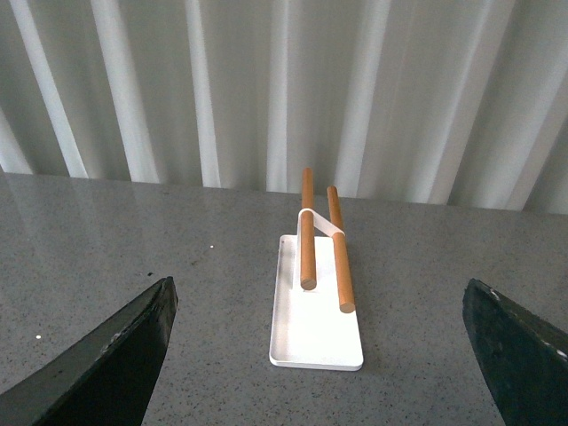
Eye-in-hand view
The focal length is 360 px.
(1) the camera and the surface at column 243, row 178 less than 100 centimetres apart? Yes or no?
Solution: yes
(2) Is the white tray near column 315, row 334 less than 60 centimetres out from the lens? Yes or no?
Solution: yes
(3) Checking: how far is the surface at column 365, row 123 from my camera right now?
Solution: 65.2 centimetres
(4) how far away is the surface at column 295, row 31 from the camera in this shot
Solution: 57.7 centimetres
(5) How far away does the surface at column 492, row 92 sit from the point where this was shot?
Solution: 63.1 centimetres
